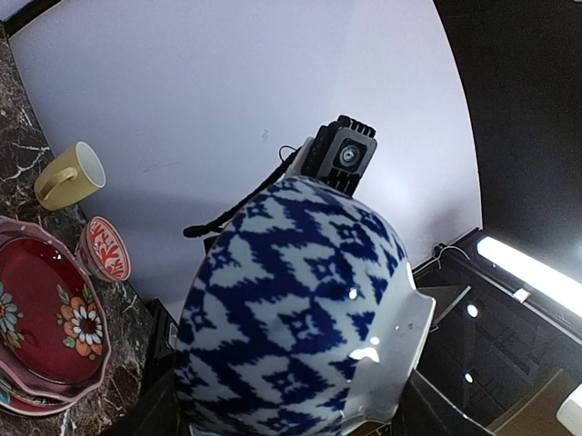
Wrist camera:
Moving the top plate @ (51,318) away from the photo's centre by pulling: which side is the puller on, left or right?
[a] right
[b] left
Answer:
b
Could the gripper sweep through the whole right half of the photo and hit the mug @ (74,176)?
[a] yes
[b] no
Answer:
b
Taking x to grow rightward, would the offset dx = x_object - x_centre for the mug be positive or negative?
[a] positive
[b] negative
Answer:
b
